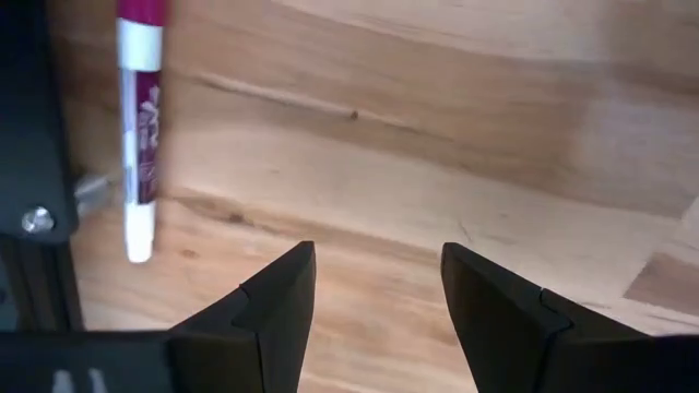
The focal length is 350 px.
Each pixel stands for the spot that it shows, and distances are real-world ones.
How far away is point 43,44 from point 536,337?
138 mm

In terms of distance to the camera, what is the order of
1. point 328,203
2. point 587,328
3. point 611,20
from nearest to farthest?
point 587,328, point 611,20, point 328,203

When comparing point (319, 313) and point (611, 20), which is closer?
point (611, 20)

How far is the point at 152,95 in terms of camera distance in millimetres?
111

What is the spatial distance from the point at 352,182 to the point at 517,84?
0.059 meters

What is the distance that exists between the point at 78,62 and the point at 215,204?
0.206ft

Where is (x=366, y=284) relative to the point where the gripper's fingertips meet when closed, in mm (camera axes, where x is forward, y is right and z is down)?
(32, -5, 15)

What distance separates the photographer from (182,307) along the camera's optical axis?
15.9cm

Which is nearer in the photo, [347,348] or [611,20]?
[611,20]

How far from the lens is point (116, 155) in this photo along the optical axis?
0.128m

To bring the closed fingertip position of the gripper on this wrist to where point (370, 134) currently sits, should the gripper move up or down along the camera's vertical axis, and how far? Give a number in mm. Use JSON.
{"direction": "up", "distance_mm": 40}

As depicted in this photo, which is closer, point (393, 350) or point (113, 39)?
point (113, 39)

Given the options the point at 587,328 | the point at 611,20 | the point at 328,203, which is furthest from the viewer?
the point at 328,203

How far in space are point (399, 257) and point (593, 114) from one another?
3.06 inches

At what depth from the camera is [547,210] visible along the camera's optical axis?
119 mm

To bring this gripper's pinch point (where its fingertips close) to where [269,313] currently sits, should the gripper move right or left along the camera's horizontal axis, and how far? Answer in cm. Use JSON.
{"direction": "left", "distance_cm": 2.5}

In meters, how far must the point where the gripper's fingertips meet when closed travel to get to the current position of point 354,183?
0.029

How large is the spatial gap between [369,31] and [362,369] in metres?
0.143

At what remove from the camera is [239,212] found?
13.3 centimetres

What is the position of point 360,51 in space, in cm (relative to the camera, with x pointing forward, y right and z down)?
(10.3, 0.2, -4.3)

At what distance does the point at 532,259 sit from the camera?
128 mm

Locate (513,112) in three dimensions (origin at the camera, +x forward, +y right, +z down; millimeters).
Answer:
(106, 49, -26)

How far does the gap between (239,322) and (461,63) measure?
8.9 centimetres

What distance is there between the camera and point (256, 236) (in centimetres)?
13.7

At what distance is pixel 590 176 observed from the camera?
11.2 centimetres

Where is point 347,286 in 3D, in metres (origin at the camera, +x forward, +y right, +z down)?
(0.143, -0.002, 0.035)

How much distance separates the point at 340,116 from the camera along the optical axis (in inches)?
4.42
